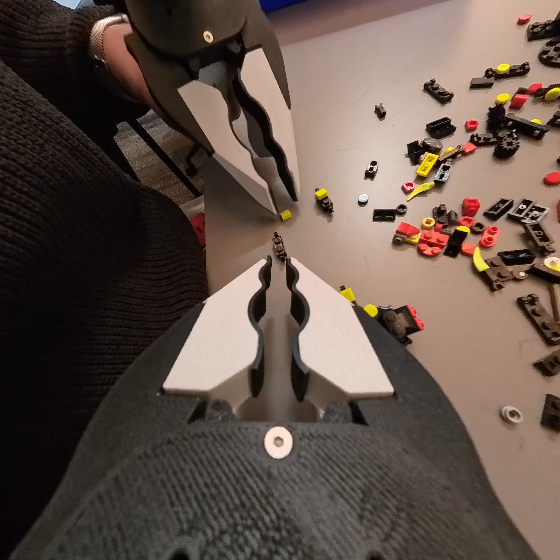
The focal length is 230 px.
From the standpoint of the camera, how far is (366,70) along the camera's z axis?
0.24 metres

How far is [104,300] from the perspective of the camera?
0.511 ft

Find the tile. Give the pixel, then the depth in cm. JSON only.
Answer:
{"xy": [285, 214], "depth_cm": 20.3}

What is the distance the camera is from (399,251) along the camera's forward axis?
171 mm

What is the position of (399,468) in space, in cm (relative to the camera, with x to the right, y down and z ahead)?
(2.4, 3.7, 4.6)

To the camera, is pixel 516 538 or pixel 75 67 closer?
pixel 516 538

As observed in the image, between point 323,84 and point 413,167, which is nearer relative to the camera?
point 413,167

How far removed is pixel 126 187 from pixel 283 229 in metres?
0.14

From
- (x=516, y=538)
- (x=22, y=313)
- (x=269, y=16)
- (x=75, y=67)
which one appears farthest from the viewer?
(x=269, y=16)

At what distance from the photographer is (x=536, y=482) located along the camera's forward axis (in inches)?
4.51

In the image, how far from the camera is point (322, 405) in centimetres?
7.2

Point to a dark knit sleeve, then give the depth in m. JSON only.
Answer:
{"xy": [91, 242], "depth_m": 0.151}

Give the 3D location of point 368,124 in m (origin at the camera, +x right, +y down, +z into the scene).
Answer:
(0.082, -0.145, 0.218)

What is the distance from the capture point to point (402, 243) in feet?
0.56

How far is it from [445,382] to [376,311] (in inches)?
2.24

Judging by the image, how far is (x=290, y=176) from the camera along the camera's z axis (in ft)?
0.61

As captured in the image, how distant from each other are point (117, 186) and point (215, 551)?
0.22 meters

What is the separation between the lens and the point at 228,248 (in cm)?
21.3

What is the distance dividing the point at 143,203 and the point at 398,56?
0.961 ft
